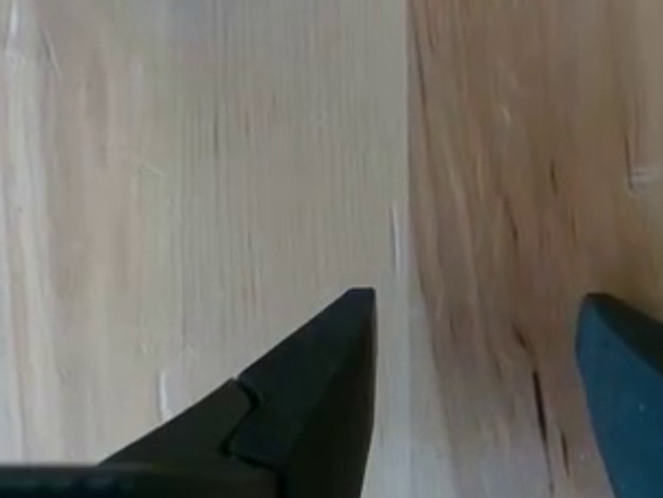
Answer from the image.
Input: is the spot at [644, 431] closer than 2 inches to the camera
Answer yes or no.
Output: No.
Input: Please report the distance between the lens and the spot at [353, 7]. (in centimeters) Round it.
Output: I'd say 11 centimeters.
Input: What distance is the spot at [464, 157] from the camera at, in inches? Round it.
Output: Somewhere near 4 inches.
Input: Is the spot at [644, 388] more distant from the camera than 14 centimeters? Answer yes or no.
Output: No.
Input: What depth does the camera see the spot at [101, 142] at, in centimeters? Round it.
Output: The camera is 13 centimeters from the spot at [101, 142].
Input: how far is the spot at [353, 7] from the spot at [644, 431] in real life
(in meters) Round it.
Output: roughly 0.08 meters
